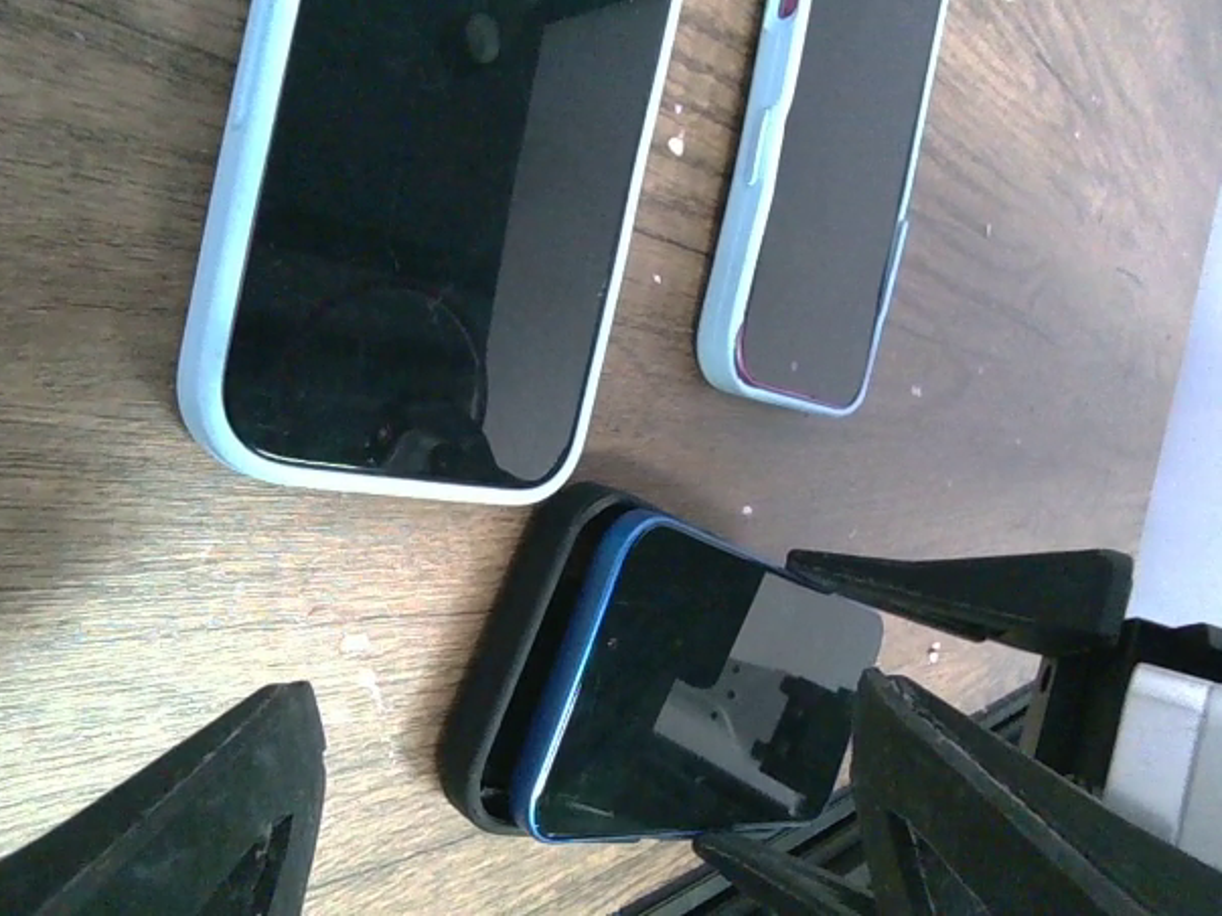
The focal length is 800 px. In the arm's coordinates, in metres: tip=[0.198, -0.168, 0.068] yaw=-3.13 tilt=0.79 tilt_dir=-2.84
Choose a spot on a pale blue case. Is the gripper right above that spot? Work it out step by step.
Pale blue case: at (442, 230)
Where the gripper would land: (336, 576)
Offset right in the image ~ 0.018 m
Offset up in the image ~ 0.060 m
Image right, in the arm's axes = (cos(yaw), sin(yaw)) = (cos(-3.13), sin(-3.13)) = (-1.000, -0.012)
Image up, in the arm's axes = (-sin(yaw), cos(yaw)) = (0.012, -1.000)
Move = offset right * image right + offset up * image up = 0.018 * (-1.000, -0.012) + 0.060 * (0.012, -1.000) = (-0.017, -0.060) m
Goal = tip + move = (0.198, -0.168) + (-0.017, -0.060) = (0.181, -0.228) m
Distance to move = sqrt((-0.017)**2 + (-0.060)**2) = 0.062 m
Lined up (within 0.02 m)? 0.062 >= 0.02, so no
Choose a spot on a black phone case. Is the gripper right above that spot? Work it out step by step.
Black phone case: at (493, 726)
Where the gripper would land: (336, 576)
Offset right in the image ~ 0.025 m
Offset up in the image ~ -0.035 m
Image right, in the arm's axes = (cos(yaw), sin(yaw)) = (cos(-3.13), sin(-3.13)) = (-1.000, -0.012)
Image up, in the arm's axes = (-sin(yaw), cos(yaw)) = (0.012, -1.000)
Move = offset right * image right + offset up * image up = 0.025 * (-1.000, -0.012) + (-0.035) * (0.012, -1.000) = (-0.025, 0.035) m
Goal = tip + move = (0.198, -0.168) + (-0.025, 0.035) = (0.173, -0.133) m
Distance to move = sqrt((-0.025)**2 + 0.035**2) = 0.043 m
Lined up (within 0.02 m)? 0.043 >= 0.02, so no
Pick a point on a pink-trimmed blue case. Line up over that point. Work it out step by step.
Pink-trimmed blue case: at (827, 167)
Where the gripper would land: (336, 576)
Offset right in the image ~ 0.136 m
Offset up in the image ~ 0.076 m
Image right, in the arm's axes = (cos(yaw), sin(yaw)) = (cos(-3.13), sin(-3.13)) = (-1.000, -0.012)
Image up, in the arm's axes = (-sin(yaw), cos(yaw)) = (0.012, -1.000)
Move = offset right * image right + offset up * image up = 0.136 * (-1.000, -0.012) + 0.076 * (0.012, -1.000) = (-0.135, -0.078) m
Goal = tip + move = (0.198, -0.168) + (-0.135, -0.078) = (0.063, -0.246) m
Distance to move = sqrt((-0.135)**2 + (-0.078)**2) = 0.156 m
Lined up already (within 0.02 m)? 0.156 >= 0.02, so no
